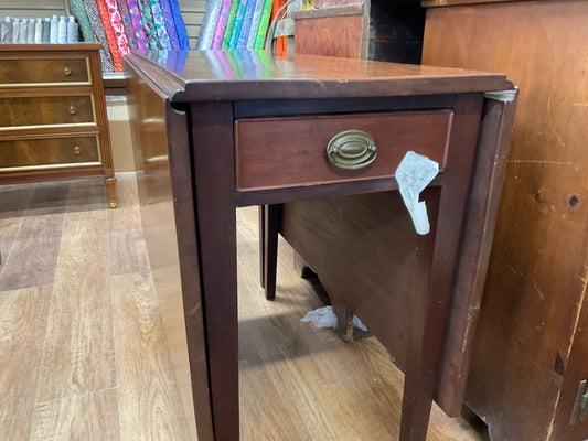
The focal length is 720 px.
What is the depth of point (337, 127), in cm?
115.8
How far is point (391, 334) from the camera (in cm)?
160.1
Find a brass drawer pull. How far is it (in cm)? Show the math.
Position in the image: (352, 150)
Edge pixels: (327, 152), (376, 148)
Apparent size = √((376 − 327)² + (152 − 148)²) = 49 px
Physical size ≈ 8.1 cm
Distance = focal length × physical size / apparent size = 720 × 8.1 / 49 = 119.0 cm
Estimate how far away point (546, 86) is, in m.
1.33
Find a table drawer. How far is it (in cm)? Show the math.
Position in the image: (312, 137)
Edge pixels: (235, 159), (447, 132)
Apparent size = √((447 − 235)² + (159 − 132)²) = 214 px
Physical size ≈ 34.4 cm
Distance = focal length × physical size / apparent size = 720 × 34.4 / 214 = 115.7 cm
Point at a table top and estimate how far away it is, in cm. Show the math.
Position in the image: (297, 77)
Edge pixels: (125, 57), (512, 84)
Apparent size = √((512 − 125)² + (84 − 57)²) = 388 px
Physical size ≈ 63.5 cm
Distance = focal length × physical size / apparent size = 720 × 63.5 / 388 = 117.8 cm
